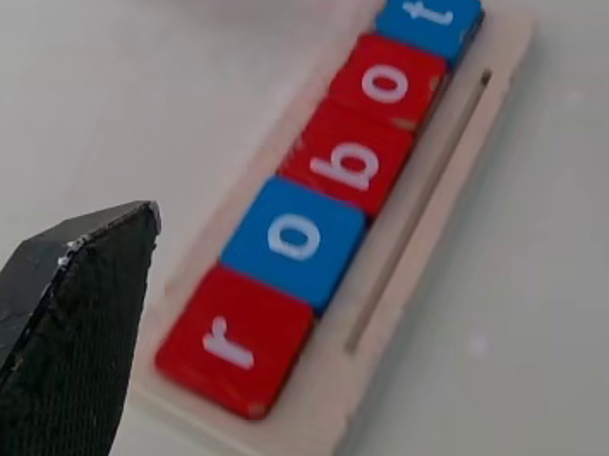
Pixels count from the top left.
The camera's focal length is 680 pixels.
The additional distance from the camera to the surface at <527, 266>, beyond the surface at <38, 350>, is 12 cm.
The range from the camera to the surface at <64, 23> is 24 cm.
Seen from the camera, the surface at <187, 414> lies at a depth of 17 cm.
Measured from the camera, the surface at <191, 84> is 22 cm away.
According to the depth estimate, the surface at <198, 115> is 22 cm from the camera.
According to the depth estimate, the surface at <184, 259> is 19 cm from the camera.
